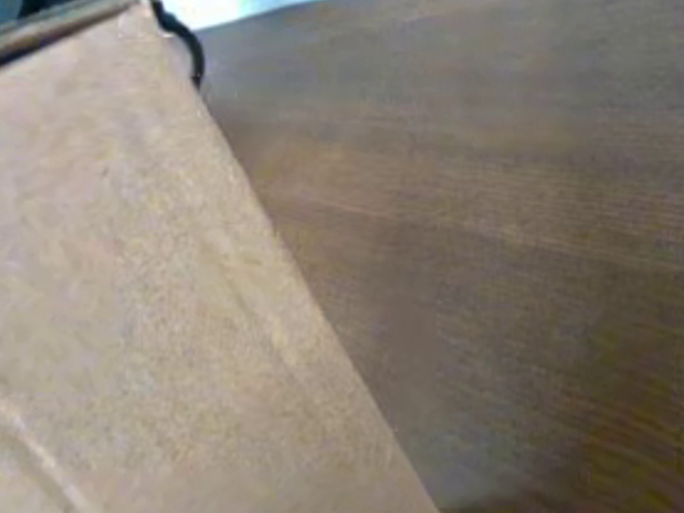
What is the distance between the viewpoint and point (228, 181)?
102 mm

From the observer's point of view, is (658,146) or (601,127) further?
(601,127)

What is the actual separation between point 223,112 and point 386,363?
354mm

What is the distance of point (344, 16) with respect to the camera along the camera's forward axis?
0.537 metres

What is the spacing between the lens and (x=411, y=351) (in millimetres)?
361

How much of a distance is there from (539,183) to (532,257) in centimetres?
3.4

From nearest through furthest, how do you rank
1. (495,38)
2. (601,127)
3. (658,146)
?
1. (658,146)
2. (601,127)
3. (495,38)

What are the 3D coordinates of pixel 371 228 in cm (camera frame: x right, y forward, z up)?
(1.7, 42.3, 1.5)

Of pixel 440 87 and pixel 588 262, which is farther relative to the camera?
pixel 440 87

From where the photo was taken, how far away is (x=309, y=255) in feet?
1.531

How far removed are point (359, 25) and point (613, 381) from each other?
12.73 inches

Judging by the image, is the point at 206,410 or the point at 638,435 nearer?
the point at 206,410

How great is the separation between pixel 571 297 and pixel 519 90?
11.3 centimetres

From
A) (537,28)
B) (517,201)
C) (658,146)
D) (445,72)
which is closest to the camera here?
(658,146)

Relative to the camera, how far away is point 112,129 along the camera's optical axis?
0.095 meters

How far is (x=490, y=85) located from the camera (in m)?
0.381

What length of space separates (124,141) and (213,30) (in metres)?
0.691

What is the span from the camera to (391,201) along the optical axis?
41.7cm

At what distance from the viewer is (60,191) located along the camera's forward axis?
0.301 feet

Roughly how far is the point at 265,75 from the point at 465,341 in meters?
0.348

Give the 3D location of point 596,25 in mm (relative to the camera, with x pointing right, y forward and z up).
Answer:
(109, 334, 98)

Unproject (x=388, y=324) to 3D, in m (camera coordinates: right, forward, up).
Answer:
(0.023, 0.383, -0.033)

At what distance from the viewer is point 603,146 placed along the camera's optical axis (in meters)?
0.306
